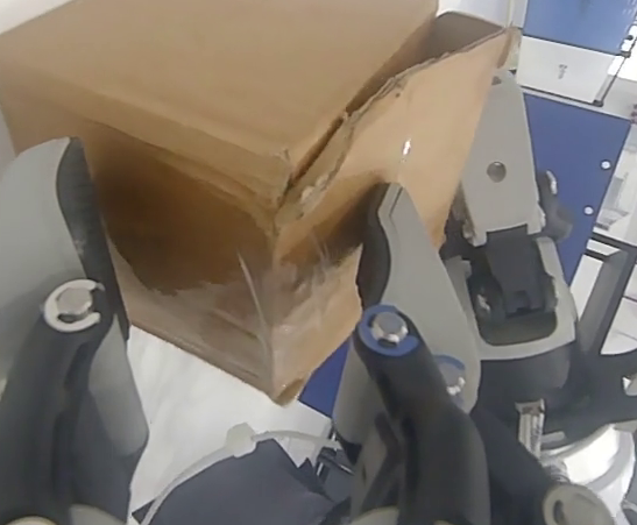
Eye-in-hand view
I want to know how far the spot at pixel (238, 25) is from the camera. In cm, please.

Roughly 12.2 cm

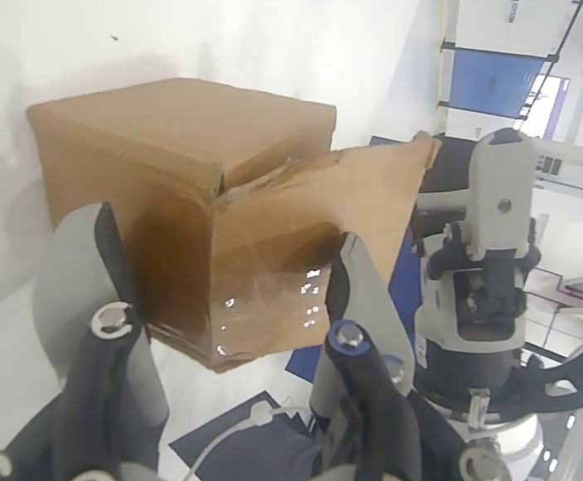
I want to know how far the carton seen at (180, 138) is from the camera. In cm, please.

Roughly 11.1 cm

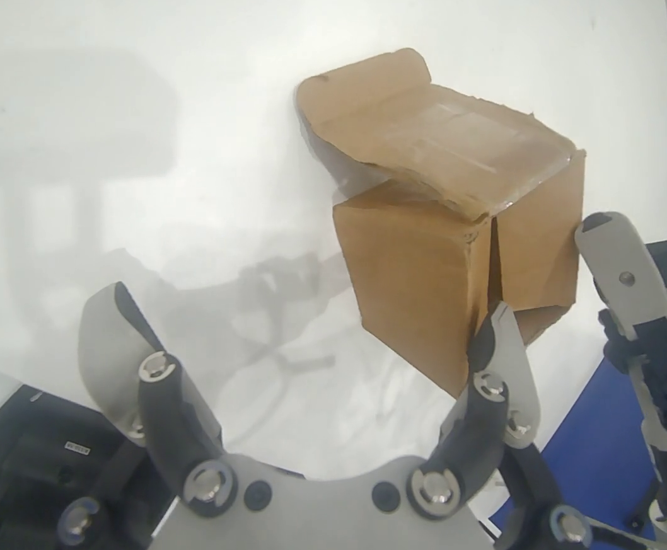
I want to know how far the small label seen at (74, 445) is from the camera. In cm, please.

Roughly 44.7 cm

